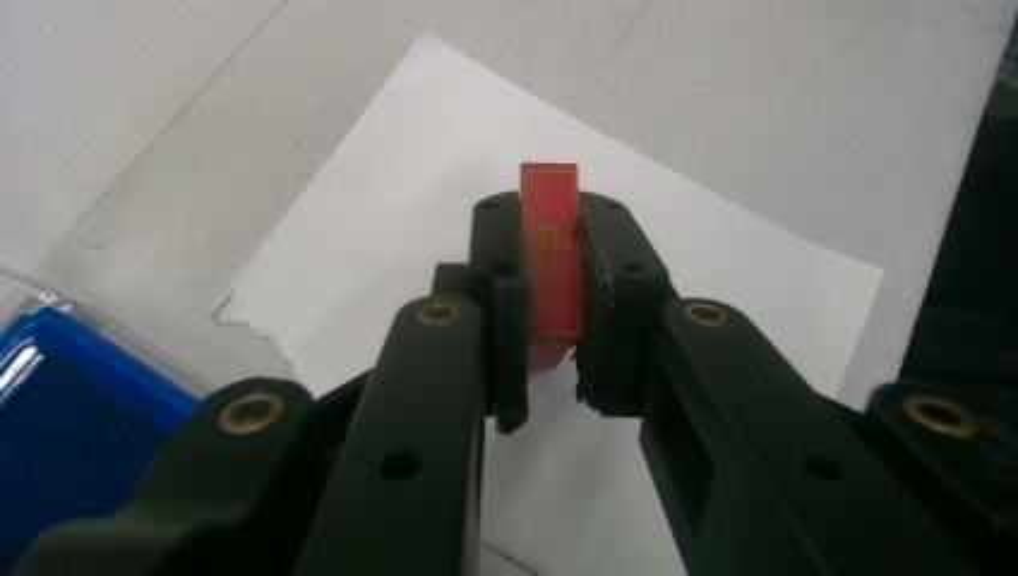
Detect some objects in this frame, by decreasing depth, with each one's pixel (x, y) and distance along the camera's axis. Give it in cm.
1. white paper sheet: [570, 493]; 12.1 cm
2. blue ink pad: [82, 421]; 10.4 cm

